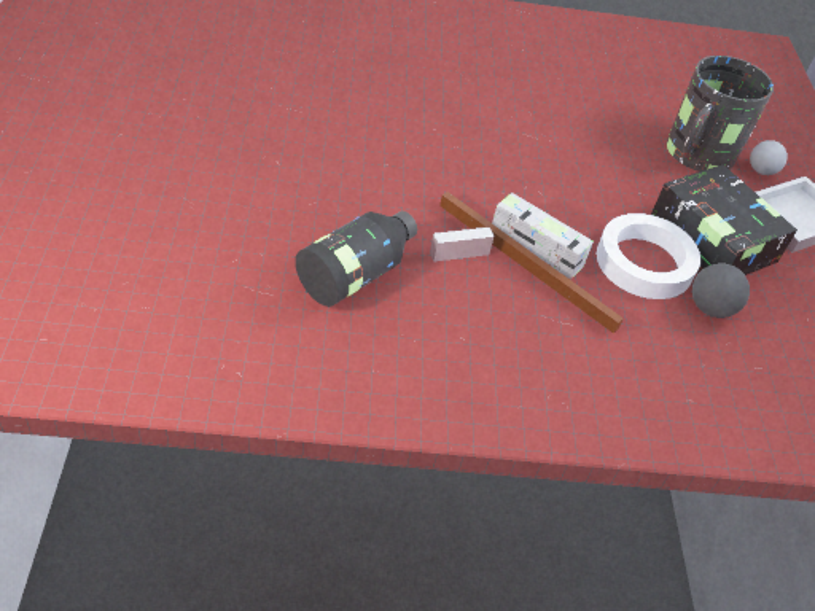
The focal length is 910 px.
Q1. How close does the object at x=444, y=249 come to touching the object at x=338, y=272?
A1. Approx. 18 mm

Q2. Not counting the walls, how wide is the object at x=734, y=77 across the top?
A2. Approx. 88 mm

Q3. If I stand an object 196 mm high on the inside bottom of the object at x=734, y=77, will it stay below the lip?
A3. No

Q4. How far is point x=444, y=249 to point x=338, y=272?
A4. Approx. 141 mm

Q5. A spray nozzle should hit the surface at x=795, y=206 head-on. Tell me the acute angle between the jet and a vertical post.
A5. Approx. 0 deg

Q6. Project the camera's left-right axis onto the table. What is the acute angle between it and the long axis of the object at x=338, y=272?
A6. Approx. 45 deg

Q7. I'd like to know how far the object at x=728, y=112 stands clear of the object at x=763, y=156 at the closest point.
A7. Approx. 11 mm

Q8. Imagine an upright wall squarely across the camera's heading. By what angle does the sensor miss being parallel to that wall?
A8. Approx. 47 deg

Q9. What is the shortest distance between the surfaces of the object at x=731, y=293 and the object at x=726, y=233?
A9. Approx. 12 mm

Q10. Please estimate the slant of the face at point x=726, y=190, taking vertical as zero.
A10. Approx. 90 deg

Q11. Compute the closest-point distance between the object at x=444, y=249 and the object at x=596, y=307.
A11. Approx. 9 mm

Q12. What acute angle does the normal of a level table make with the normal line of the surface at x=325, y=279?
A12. Approx. 88 deg

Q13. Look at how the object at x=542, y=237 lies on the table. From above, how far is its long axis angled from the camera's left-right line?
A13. Approx. 39 deg

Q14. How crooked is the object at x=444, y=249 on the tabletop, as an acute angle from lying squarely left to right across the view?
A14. Approx. 17 deg

